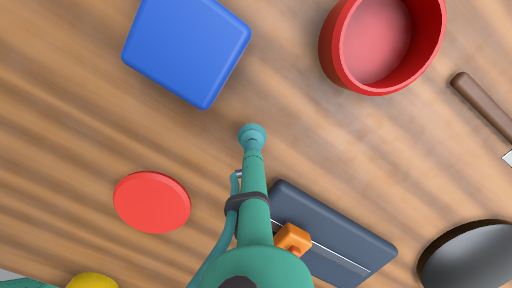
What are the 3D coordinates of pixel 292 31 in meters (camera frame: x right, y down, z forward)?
(0.038, -0.117, 0.211)

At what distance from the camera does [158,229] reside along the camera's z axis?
297mm

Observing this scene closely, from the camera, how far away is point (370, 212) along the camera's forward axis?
1.013 ft

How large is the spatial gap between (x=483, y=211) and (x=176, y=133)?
468mm

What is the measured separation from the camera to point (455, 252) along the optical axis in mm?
323

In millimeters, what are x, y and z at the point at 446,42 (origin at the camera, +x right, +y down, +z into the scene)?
(205, -109, 219)

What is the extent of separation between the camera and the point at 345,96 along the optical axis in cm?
23.9

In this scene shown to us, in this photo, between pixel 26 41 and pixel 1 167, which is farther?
pixel 1 167

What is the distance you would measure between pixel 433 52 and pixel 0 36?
418mm

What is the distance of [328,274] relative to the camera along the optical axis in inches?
12.92

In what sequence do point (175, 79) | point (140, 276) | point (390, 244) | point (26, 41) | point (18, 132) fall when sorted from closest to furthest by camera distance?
point (175, 79) < point (26, 41) < point (18, 132) < point (390, 244) < point (140, 276)

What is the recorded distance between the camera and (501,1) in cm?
20.6

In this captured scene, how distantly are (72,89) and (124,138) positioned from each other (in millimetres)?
73

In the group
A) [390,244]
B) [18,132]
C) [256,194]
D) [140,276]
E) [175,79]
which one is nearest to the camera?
[256,194]

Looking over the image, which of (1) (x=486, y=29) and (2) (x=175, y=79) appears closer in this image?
(2) (x=175, y=79)

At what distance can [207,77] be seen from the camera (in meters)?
0.187

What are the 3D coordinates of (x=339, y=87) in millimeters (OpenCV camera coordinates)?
(96, -65, 235)

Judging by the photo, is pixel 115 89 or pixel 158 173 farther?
pixel 158 173

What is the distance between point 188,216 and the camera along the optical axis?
0.295m

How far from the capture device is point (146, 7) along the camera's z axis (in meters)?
0.164

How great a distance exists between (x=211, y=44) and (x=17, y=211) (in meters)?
0.371

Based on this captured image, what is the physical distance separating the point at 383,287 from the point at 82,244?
1.723 ft

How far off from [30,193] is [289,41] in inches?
15.46
